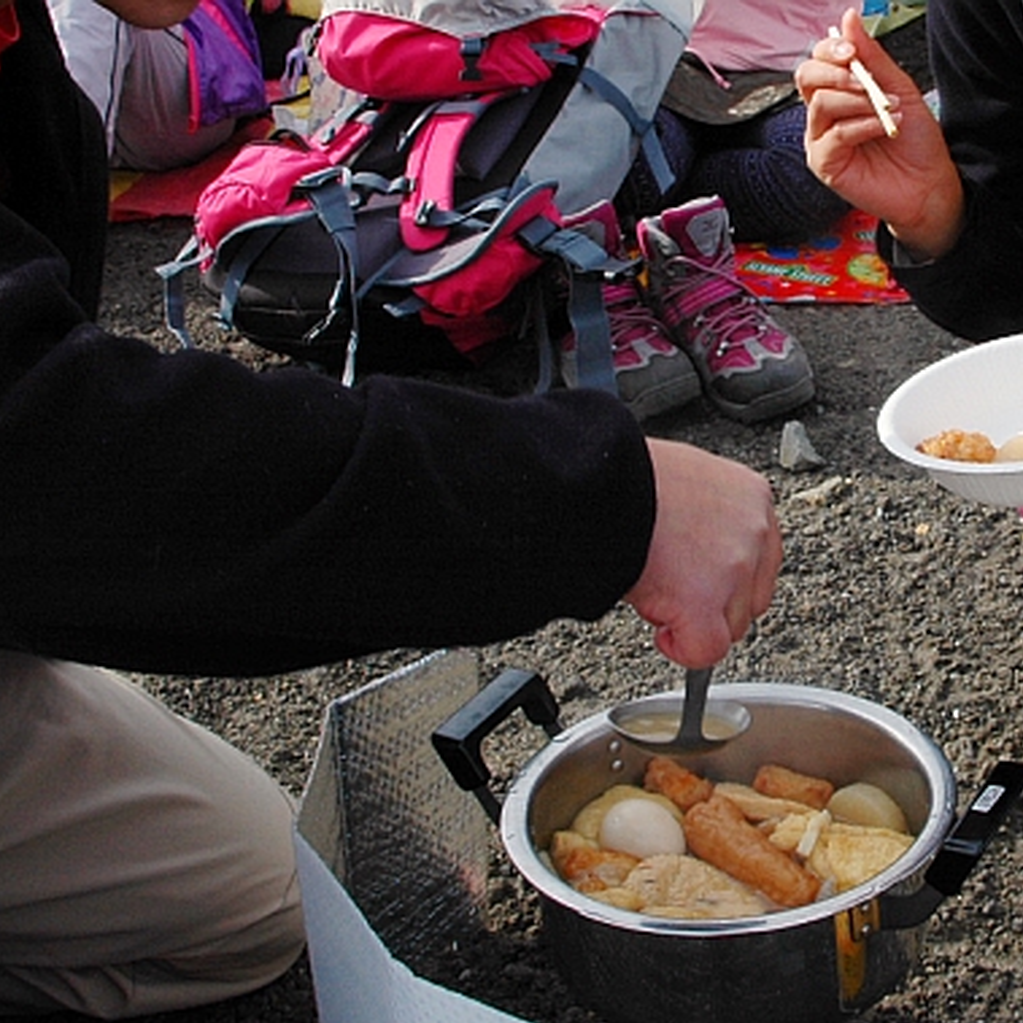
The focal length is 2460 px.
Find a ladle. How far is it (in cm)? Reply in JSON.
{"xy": [681, 719], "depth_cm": 127.3}
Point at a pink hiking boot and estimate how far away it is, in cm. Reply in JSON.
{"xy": [722, 314], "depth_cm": 200.8}
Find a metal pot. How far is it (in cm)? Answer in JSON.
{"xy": [743, 951], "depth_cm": 113.4}
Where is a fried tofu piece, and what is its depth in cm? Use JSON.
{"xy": [689, 889], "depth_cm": 121.2}
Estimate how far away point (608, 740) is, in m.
1.284
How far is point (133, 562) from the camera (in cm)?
100.6
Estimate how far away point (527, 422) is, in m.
1.059
